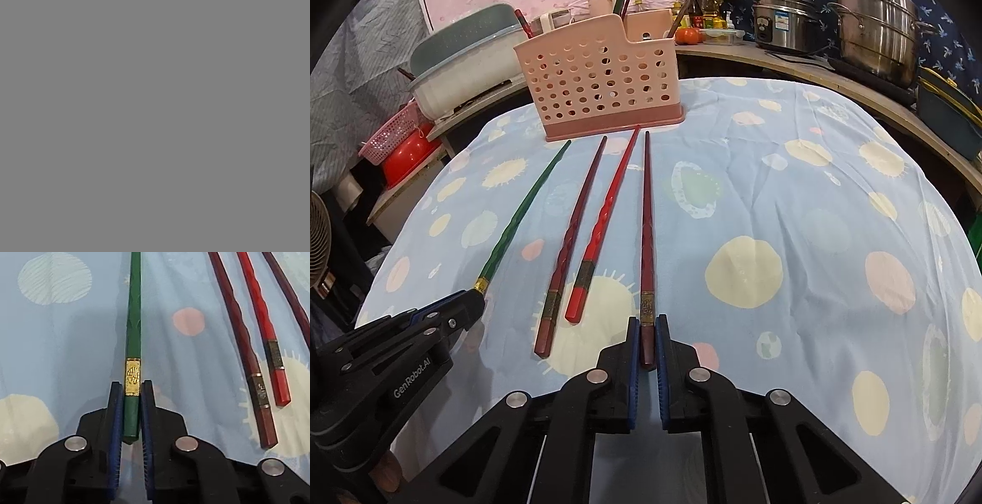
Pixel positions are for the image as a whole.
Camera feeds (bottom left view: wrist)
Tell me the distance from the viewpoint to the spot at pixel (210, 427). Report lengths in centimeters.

About 13.4 cm.

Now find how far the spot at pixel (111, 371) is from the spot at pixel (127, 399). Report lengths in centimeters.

Best guess: 2.1 cm.

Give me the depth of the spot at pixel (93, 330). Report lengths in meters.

Estimated at 0.147 m.

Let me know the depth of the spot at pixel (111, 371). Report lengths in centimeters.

About 13.9 cm from the camera.

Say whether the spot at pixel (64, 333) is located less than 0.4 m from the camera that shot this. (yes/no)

yes

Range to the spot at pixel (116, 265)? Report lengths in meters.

About 0.171 m.

